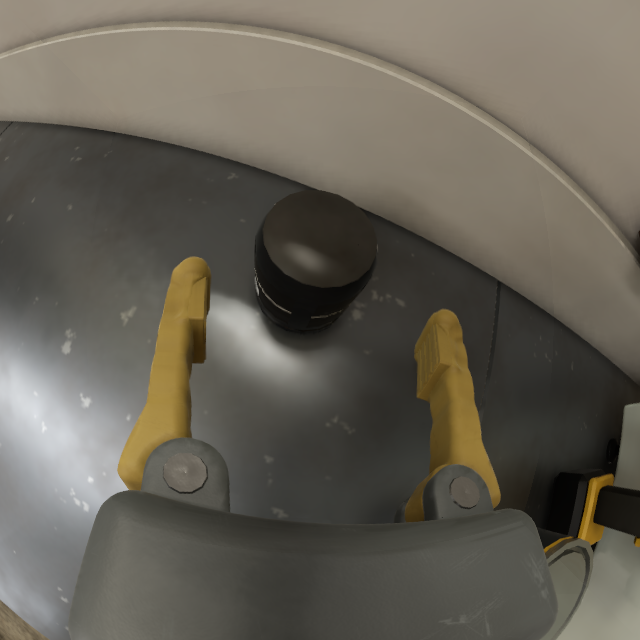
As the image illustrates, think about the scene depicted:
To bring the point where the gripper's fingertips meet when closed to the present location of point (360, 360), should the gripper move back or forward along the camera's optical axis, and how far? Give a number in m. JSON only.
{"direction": "forward", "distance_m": 0.100}

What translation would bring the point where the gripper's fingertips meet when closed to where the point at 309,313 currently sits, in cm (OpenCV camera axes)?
(-0.7, 0.1, 5.1)

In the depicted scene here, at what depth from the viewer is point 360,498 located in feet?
0.665

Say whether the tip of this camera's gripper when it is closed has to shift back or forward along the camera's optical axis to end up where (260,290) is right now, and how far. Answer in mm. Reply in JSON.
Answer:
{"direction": "forward", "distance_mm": 63}

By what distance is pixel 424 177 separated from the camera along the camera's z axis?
0.216 m

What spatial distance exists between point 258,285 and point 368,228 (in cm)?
8.1

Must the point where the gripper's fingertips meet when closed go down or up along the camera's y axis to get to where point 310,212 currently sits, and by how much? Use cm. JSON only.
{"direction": "up", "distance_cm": 5.7}

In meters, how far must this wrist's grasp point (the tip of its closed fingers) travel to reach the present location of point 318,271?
0.029

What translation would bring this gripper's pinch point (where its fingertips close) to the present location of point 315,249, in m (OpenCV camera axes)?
(-0.003, -0.033, 0.024)

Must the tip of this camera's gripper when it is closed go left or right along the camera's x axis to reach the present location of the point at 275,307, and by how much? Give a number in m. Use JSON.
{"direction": "left", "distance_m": 0.030}

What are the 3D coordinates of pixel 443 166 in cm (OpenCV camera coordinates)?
(9.7, -12.0, 19.8)

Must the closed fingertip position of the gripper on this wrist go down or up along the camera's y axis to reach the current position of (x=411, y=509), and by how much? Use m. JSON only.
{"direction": "down", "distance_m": 0.056}

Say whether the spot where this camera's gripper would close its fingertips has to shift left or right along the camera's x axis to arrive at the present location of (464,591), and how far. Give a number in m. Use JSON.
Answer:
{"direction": "right", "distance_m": 0.023}

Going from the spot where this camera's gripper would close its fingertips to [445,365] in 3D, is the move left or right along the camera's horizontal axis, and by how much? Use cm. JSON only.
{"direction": "right", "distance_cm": 4.7}

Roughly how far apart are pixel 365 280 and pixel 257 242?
66 mm

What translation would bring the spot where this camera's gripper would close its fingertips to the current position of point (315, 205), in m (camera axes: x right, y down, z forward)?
(-0.003, -0.063, 0.033)

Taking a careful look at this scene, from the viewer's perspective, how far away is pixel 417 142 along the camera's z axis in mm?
188

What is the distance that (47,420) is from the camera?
0.545 feet

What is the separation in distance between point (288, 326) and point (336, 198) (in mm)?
99

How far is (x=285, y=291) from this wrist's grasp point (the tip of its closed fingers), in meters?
0.037
